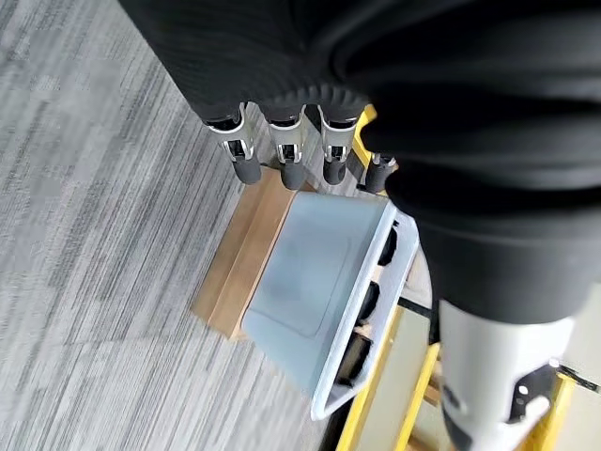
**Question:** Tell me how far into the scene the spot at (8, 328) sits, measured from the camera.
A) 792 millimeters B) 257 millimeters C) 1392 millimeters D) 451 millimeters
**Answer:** D)

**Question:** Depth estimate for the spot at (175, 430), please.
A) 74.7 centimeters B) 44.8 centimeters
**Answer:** A)

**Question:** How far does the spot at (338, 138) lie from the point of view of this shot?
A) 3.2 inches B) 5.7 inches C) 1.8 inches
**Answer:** B)

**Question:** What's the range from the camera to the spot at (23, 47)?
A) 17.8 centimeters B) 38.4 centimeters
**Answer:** B)

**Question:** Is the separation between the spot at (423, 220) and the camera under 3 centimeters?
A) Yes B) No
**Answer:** B)

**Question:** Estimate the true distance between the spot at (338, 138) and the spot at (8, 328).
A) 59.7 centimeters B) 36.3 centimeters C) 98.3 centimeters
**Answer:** A)

